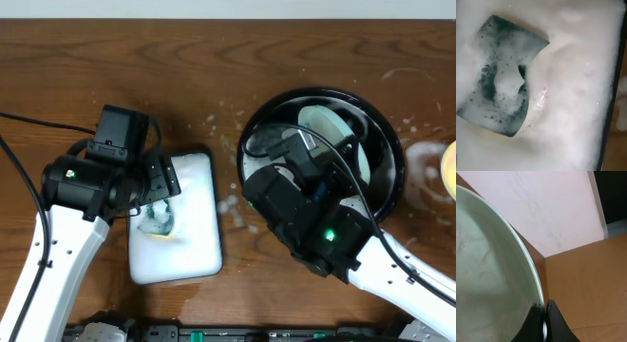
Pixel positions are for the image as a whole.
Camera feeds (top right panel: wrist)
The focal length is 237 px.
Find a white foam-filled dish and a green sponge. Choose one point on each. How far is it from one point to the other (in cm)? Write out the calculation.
White foam-filled dish: pixel (595, 55), depth: about 25.5 cm
Green sponge: pixel (502, 77), depth: about 24.2 cm
Gap in the image plane: about 10.0 cm
Depth gap = 25.5 - 24.2 = 1.3 cm
Straight-line distance = sqrt(gap in the image plane^2 + depth gap^2) = sqrt(10.0^2 + 1.3^2) = 10.1 cm
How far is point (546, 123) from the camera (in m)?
0.26
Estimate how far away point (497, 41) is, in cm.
23.8
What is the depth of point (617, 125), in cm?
31.0
